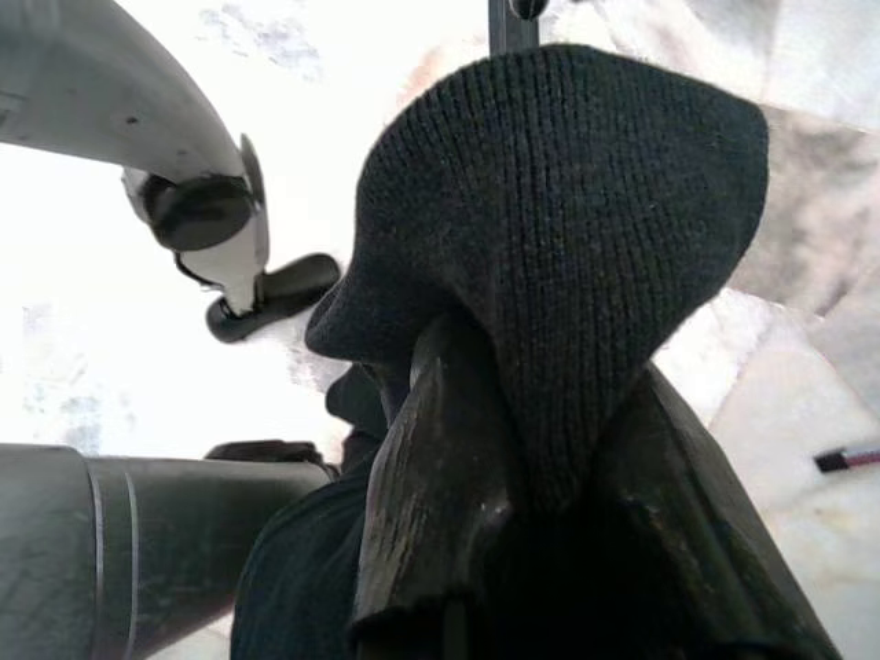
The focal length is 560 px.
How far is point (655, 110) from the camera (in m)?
0.06
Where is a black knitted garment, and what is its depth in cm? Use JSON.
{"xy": [567, 193], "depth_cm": 5.8}
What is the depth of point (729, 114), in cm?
6.4
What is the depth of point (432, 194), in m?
0.07
